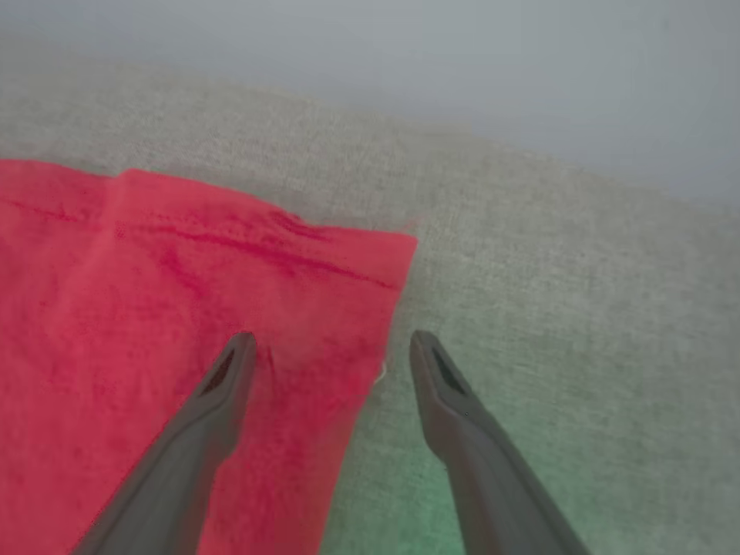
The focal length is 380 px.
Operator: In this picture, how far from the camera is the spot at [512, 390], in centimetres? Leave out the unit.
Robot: 12
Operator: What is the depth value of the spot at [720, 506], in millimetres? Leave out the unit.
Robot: 132
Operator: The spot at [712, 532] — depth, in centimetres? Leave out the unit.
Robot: 13
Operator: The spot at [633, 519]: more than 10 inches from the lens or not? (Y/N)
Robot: N.
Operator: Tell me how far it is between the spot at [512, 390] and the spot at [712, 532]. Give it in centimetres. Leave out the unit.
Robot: 9
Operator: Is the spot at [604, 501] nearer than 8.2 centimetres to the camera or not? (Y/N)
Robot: N.
